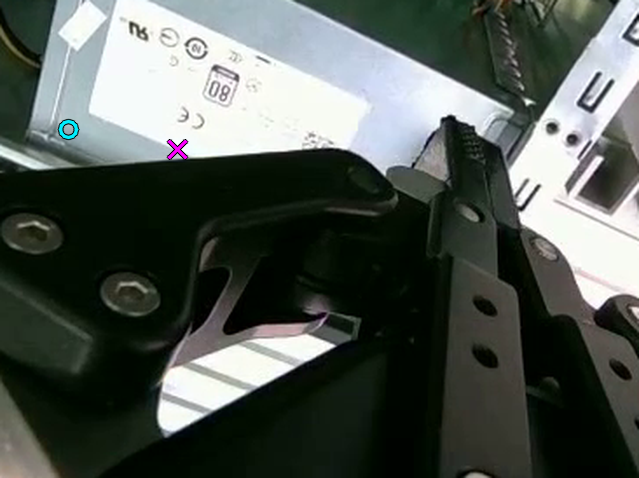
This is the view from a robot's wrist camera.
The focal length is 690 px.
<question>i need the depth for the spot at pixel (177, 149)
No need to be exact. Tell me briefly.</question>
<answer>23 cm from the camera.</answer>
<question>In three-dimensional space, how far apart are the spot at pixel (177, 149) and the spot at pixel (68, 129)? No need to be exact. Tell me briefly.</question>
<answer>Roughly 3 cm.</answer>
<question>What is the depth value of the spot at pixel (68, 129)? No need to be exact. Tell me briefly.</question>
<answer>Approximately 23 cm.</answer>
